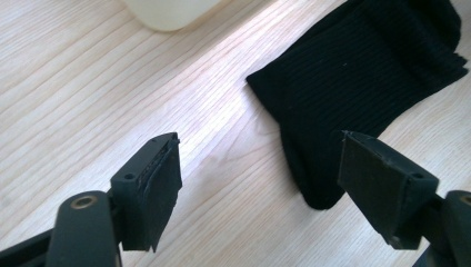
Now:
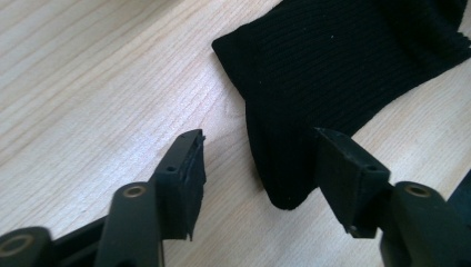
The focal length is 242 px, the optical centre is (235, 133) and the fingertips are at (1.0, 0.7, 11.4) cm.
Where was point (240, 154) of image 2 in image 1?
[269, 164]
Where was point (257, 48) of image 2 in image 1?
[284, 80]
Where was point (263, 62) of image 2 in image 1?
[289, 91]
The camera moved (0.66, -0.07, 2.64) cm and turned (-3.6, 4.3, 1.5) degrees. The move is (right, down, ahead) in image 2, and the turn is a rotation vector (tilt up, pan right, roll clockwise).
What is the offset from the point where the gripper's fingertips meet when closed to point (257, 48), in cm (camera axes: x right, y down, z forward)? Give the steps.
Match in image 1: (284, 80)
Lens distortion: small, but the shift is too small to rely on once the turn is undone
Depth by eye ≈ 11.9 cm
Right of the camera = (x − centre x) × depth ÷ focal length = (257 − 235) × 11.9 ÷ 242 = 1.1 cm
Down from the camera = (y − centre y) × depth ÷ focal length = (48 − 133) × 11.9 ÷ 242 = -4.2 cm
From the fingertips = (right, down, depth) − fingertips = (1.1, -4.2, 11.9) − (1.0, 0.7, 11.4) = (0.1, -4.9, 0.5) cm
Between the fingers? no
